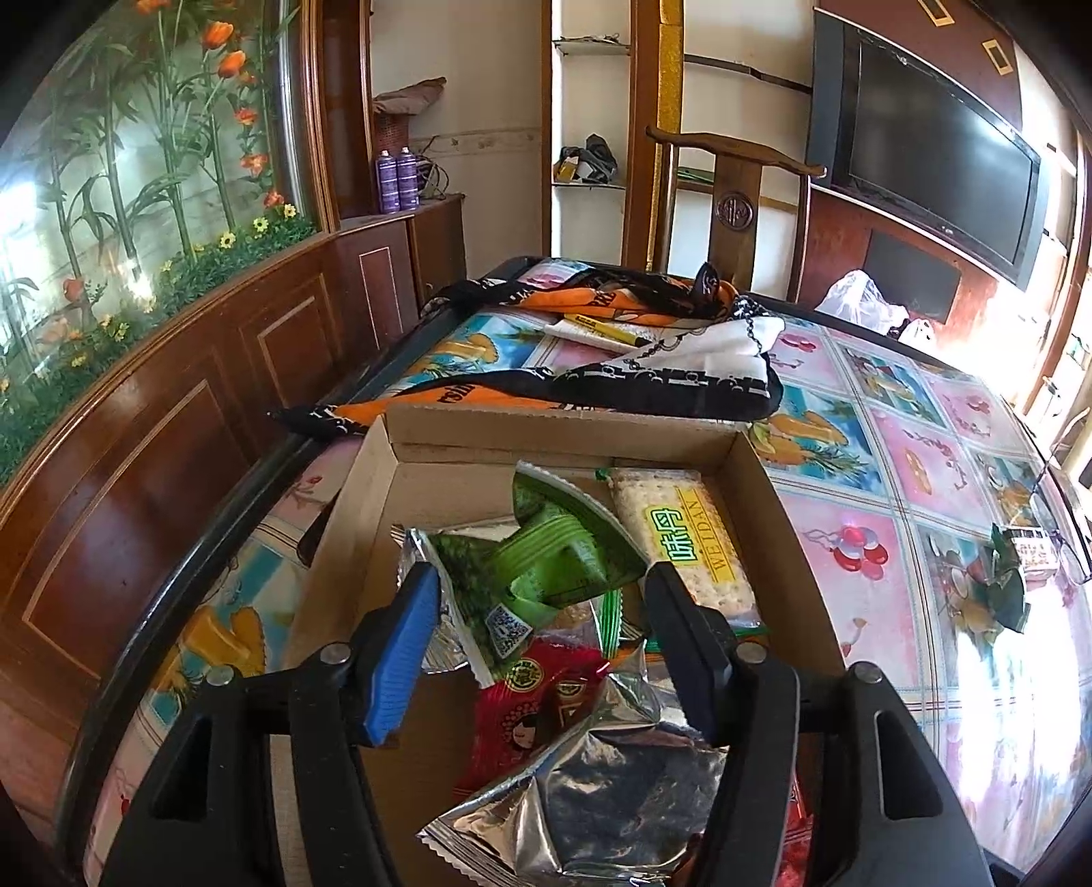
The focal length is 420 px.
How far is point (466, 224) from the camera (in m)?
1.444
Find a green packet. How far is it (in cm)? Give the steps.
Location: (570, 553)
Opposite edges: (450, 614), (601, 505)
Span in pixels = √((601 − 450)² + (614 − 505)²) = 186 px
Actual span ≈ 5.1 cm
Distance = focal length × actual span / span in pixels = 420 × 5.1 / 186 = 11.5 cm
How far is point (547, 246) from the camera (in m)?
1.254
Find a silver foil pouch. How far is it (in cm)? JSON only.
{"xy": [612, 802], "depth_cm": 8.6}
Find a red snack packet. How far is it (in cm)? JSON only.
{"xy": [559, 679], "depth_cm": 12.6}
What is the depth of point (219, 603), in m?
0.170
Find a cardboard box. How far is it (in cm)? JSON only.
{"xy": [430, 466], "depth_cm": 23.6}
